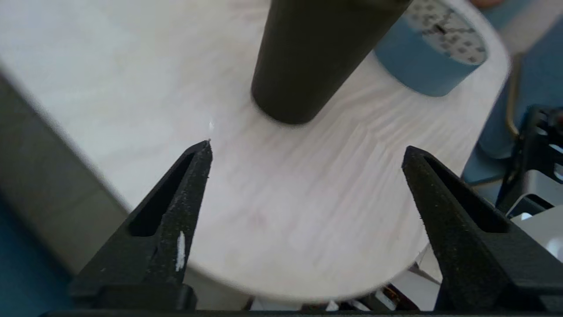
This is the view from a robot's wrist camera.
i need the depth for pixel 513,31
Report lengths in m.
1.066
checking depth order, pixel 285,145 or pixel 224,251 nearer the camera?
pixel 224,251
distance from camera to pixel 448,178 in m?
0.112
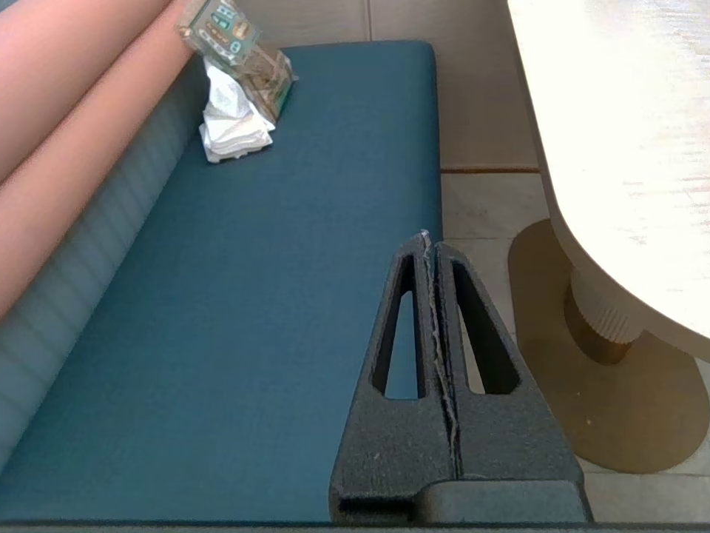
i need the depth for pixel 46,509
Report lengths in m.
0.558
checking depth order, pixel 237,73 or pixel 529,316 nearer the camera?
pixel 237,73
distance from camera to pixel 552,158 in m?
0.405
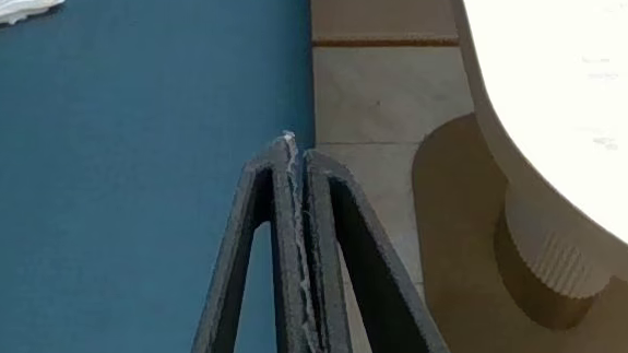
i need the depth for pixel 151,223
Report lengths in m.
0.714
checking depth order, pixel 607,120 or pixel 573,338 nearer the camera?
pixel 607,120
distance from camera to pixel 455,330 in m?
1.182
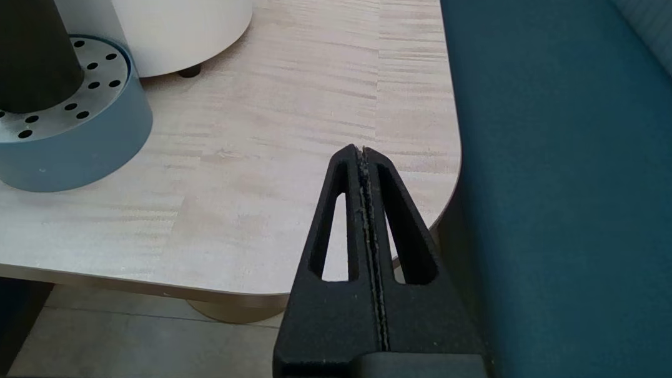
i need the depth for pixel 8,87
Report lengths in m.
0.239
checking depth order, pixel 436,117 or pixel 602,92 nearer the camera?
pixel 436,117
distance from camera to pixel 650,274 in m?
0.582
